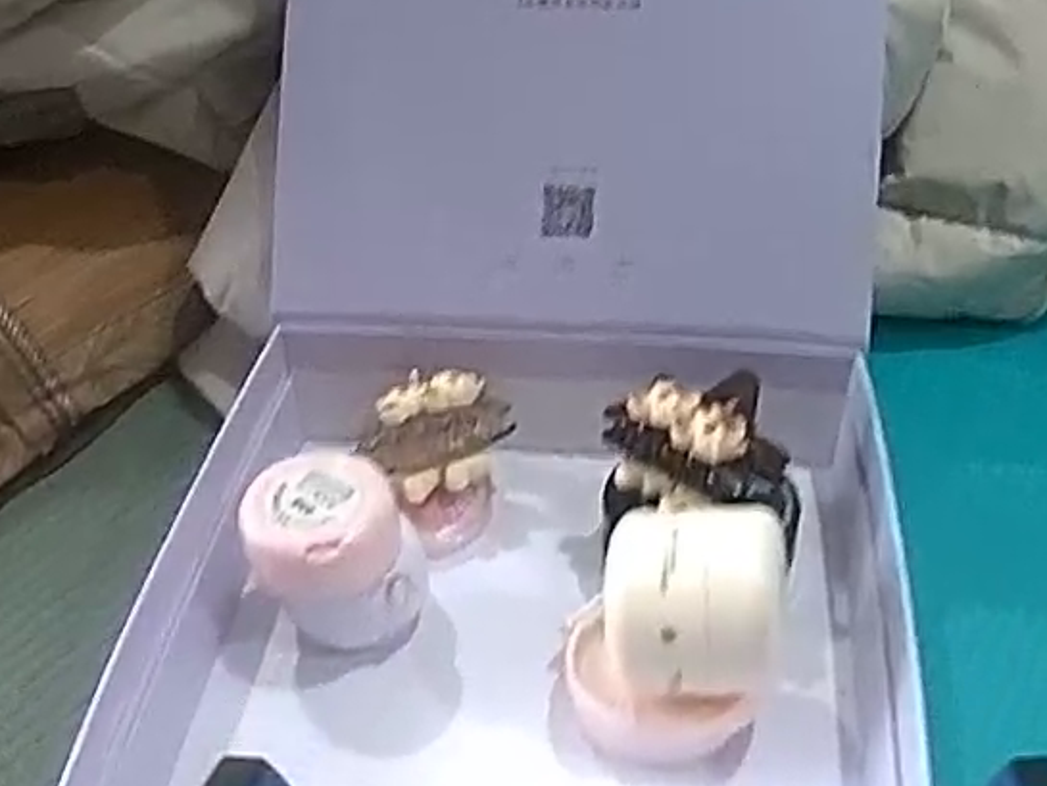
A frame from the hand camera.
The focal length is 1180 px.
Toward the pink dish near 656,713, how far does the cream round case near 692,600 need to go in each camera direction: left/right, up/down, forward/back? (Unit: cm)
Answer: 0.9 to the left, then 3.6 down, then 2.5 forward
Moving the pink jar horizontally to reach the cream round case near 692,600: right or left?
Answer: right
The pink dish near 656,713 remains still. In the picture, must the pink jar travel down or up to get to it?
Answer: down
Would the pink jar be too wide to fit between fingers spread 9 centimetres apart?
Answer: No
